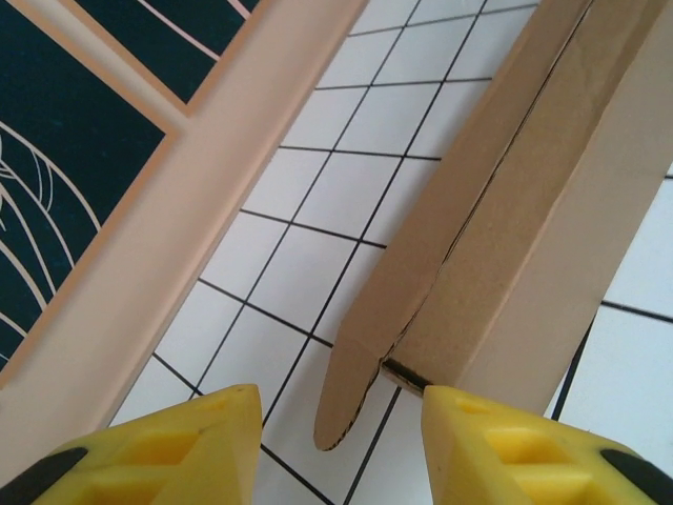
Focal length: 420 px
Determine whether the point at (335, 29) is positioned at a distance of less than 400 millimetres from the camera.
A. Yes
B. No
B

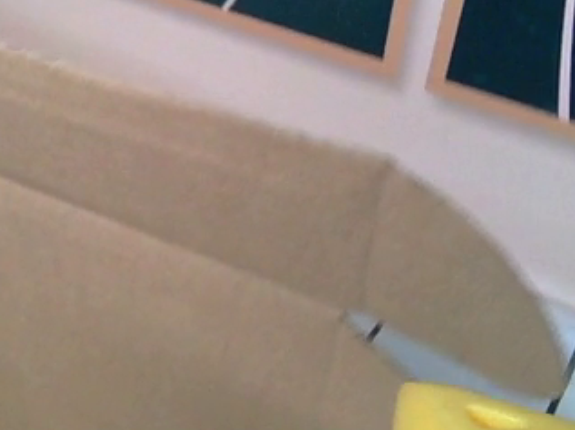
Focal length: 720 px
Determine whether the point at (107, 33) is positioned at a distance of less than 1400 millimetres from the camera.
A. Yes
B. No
A

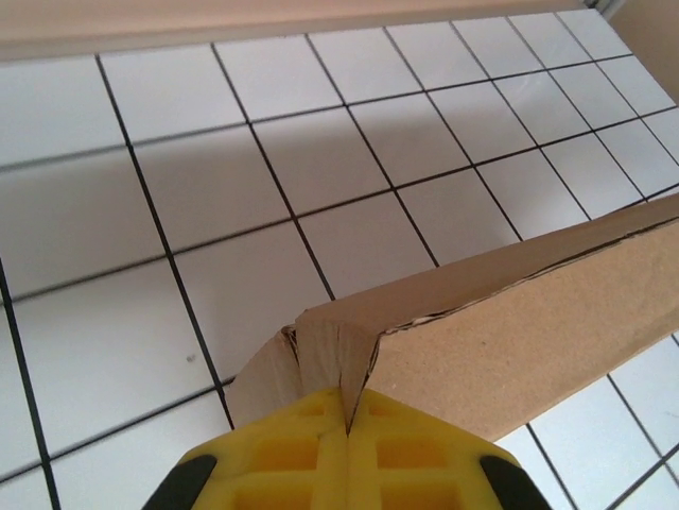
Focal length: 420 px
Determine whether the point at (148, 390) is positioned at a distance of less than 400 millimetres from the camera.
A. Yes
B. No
A

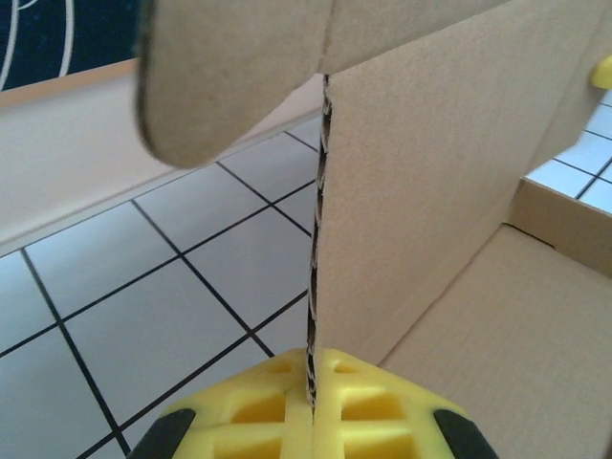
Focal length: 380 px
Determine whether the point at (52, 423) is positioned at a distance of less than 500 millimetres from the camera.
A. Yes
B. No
A

